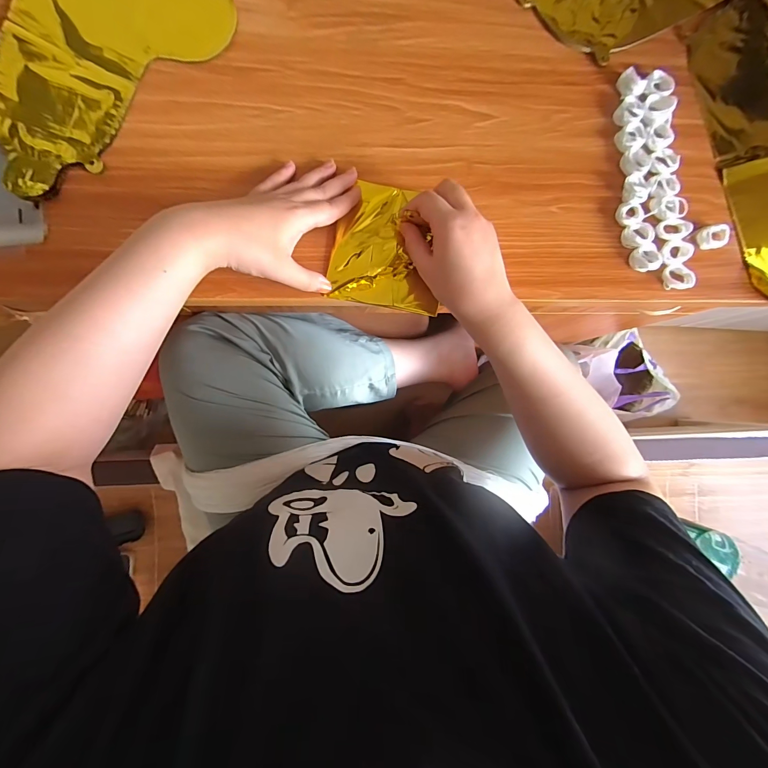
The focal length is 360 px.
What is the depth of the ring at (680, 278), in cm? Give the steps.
Edge pixels: (660, 277), (696, 277)
Actual span ≈ 3.9 cm
Span in pixels = 696 − 660 = 36 px
Depth = focal length × actual span ÷ span in pixels = 360 × 3.9 ÷ 36 = 39.0 cm
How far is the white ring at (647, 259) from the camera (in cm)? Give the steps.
Edge pixels: (628, 258), (662, 258)
Actual span ≈ 3.8 cm
Span in pixels = 662 − 628 = 34 px
Depth = focal length × actual span ÷ span in pixels = 360 × 3.8 ÷ 34 = 40.2 cm
